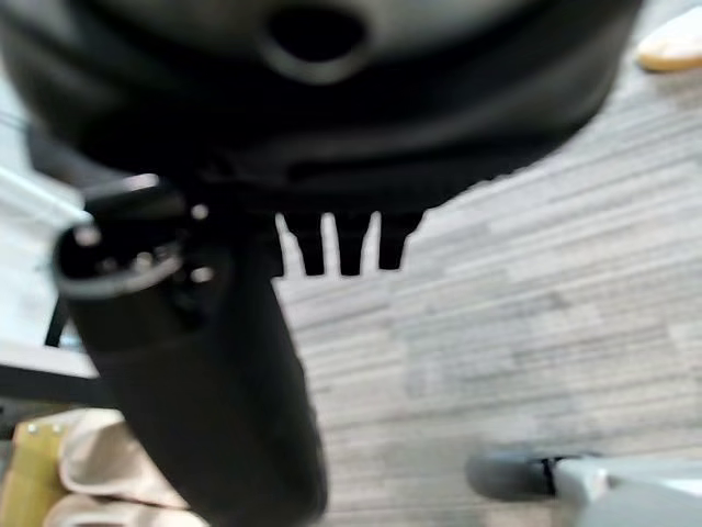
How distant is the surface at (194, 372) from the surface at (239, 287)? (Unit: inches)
approximately 0.7 inches
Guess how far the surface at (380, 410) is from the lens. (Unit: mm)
approximately 589 millimetres
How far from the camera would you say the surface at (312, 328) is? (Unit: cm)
approximately 71.4 centimetres
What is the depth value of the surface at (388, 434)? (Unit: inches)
approximately 22.5 inches
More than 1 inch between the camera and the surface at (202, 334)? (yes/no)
yes
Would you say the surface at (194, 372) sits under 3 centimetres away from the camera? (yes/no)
no
